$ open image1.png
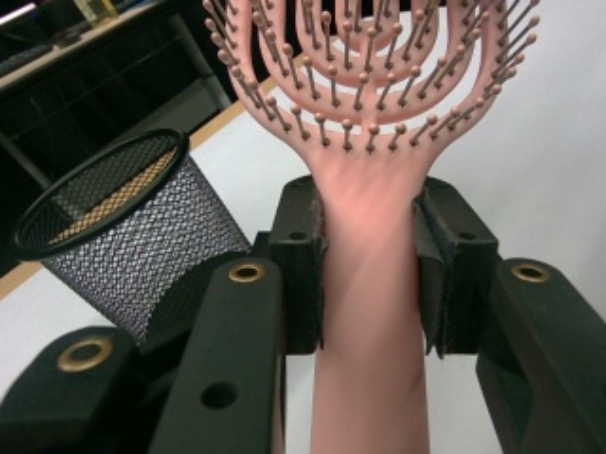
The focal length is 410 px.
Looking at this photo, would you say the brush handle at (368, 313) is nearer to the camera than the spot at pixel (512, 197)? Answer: yes
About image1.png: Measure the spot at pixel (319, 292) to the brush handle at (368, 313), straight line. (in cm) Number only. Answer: 1.5
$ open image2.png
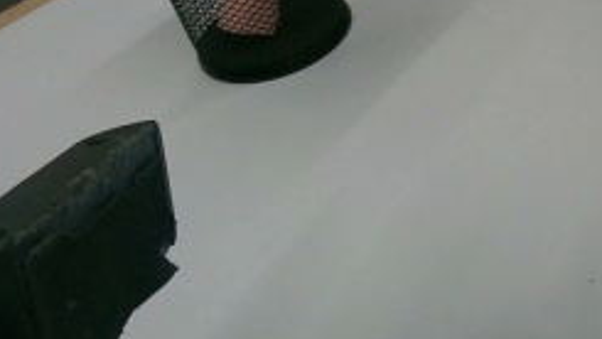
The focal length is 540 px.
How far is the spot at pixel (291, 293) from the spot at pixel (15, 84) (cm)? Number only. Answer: 24.9
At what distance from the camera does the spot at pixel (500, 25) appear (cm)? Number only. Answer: 23.9
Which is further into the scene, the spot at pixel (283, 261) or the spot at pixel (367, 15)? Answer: spot at pixel (367, 15)
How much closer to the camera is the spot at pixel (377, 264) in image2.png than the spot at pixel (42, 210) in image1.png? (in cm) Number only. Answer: 4.6
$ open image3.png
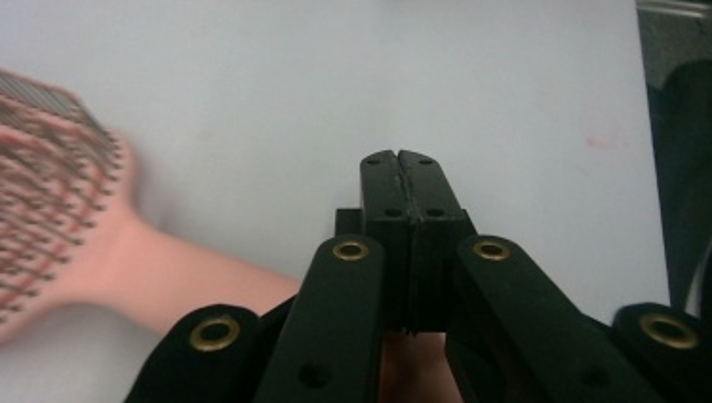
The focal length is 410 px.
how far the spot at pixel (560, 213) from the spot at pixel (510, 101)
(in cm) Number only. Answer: 4.3
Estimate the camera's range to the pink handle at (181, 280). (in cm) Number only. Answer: 9.1
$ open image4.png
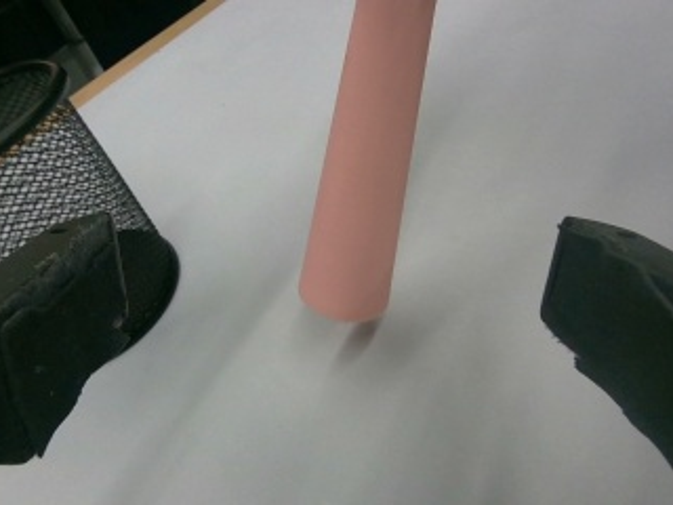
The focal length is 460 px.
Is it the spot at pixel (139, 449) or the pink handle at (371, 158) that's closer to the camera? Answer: pink handle at (371, 158)
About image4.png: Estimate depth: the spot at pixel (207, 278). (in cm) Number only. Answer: 21.0
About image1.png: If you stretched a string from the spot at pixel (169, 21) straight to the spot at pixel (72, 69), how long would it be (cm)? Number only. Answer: 76.4
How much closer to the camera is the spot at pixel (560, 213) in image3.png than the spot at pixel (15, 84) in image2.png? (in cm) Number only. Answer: 21.6
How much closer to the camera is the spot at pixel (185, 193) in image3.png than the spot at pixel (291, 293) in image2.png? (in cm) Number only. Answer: 3.7
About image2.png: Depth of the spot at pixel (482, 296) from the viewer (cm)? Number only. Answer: 14.7
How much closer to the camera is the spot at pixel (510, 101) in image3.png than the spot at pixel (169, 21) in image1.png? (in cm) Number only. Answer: 148.4
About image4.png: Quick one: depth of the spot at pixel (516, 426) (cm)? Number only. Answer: 14.0
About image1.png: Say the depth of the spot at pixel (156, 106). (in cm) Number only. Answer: 173.4
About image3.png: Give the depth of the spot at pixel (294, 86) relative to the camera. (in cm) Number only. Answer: 14.8
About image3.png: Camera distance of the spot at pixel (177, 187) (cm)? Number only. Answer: 13.3
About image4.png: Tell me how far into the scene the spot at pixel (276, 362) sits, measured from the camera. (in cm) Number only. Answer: 17.2
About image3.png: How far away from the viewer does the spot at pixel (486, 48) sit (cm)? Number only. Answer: 15.2
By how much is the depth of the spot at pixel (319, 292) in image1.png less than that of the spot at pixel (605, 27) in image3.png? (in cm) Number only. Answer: 7.2
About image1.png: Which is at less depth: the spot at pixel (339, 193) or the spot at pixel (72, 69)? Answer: spot at pixel (339, 193)
